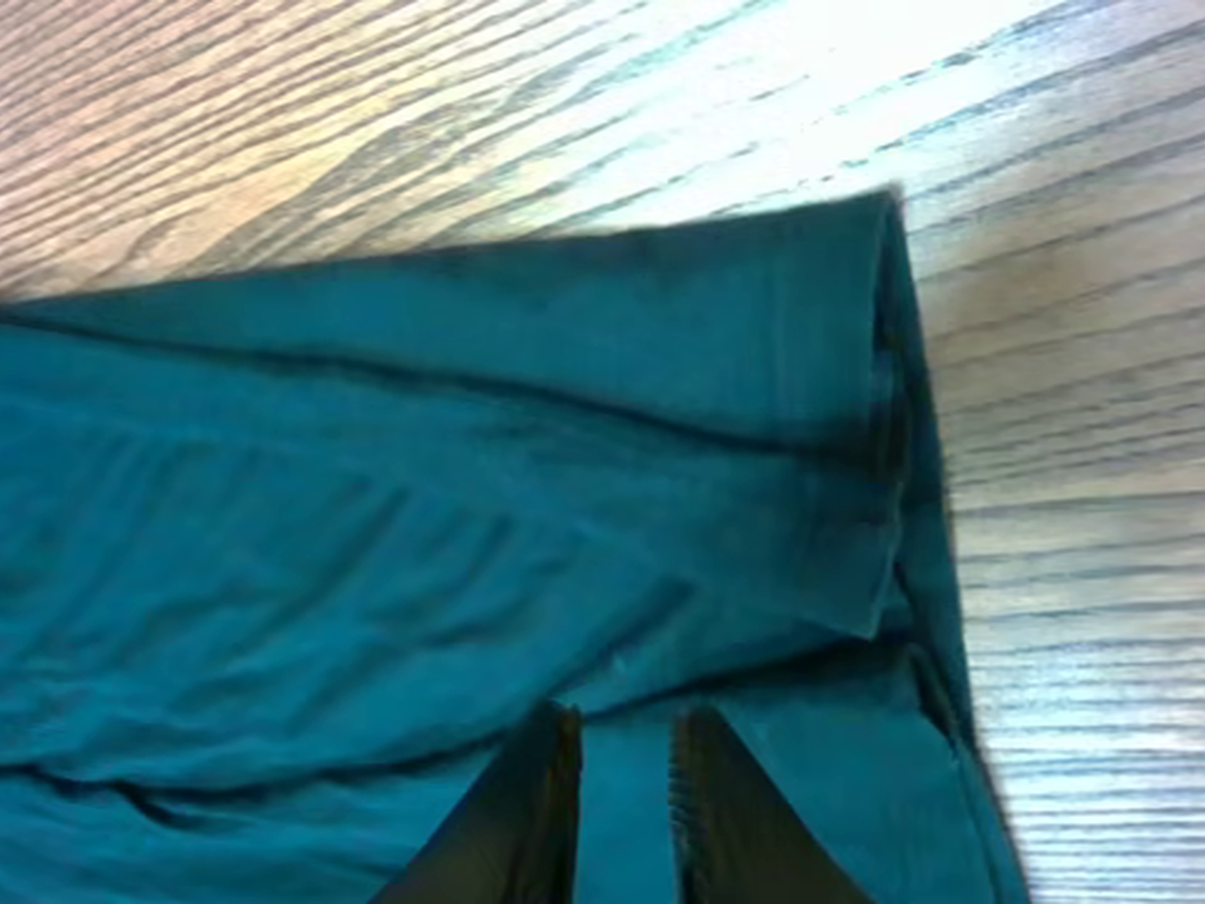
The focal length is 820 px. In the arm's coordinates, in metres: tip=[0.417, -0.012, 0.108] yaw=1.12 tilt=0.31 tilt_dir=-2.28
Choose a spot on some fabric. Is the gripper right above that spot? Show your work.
Fabric: pixel (262, 518)
Where the gripper would land: (763, 440)
Gap right in the picture ≈ -0.155 m
Gap up in the picture ≈ -0.044 m
Picture right, in the arm's axes = (cos(yaw), sin(yaw)) = (cos(1.12), sin(1.12)) = (0.436, 0.900)
Picture up, in the arm's axes = (-sin(yaw), cos(yaw)) = (-0.900, 0.436)
Move = gap right × picture right + gap up × picture up = -0.155 × (0.436, 0.900) + (-0.044) × (-0.900, 0.436) = (-0.028, -0.159) m
Target = tip + move = (0.417, -0.012) + (-0.028, -0.159) = (0.389, -0.171) m
Length of the move = √((-0.028)² + (-0.159)²) = 0.161 m
Lined up (within 0.02 m)? 0.161 ≥ 0.02, so no
